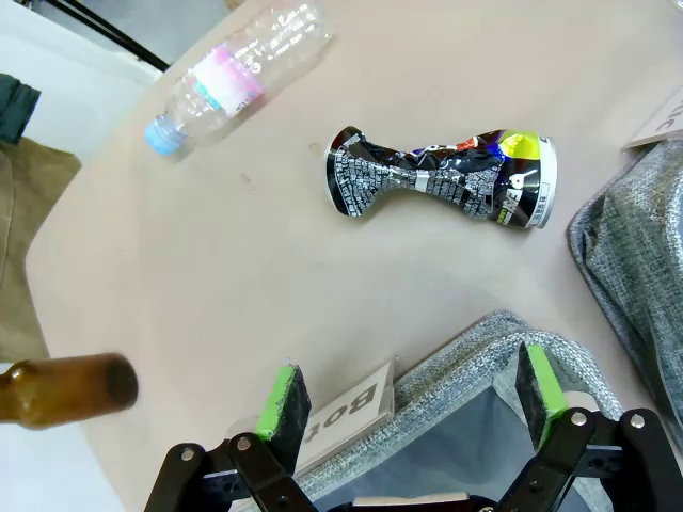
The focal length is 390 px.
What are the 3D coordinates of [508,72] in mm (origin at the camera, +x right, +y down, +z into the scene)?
(120, -136, 237)

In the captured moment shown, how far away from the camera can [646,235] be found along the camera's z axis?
0.436 ft

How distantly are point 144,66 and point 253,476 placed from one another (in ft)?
5.215

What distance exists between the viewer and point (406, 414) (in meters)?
0.155

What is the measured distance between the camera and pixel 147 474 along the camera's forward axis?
29.1 cm

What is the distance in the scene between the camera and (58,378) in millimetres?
231

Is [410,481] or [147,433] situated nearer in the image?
[410,481]

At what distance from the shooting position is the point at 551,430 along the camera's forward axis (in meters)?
0.092

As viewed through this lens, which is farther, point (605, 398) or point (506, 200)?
point (506, 200)

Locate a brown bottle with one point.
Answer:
[64,390]

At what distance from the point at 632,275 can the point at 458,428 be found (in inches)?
5.39

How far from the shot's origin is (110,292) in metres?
0.317

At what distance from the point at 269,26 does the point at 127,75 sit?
1.228 meters

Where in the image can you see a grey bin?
(474,346)

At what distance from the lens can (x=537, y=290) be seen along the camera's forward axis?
0.726 ft

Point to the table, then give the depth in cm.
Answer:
(213, 246), 28.6 cm

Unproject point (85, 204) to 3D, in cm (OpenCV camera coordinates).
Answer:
(-26.6, -6.0, 33.9)

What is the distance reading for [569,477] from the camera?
0.067 metres

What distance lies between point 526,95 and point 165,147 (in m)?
0.280

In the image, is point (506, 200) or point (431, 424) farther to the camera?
point (431, 424)
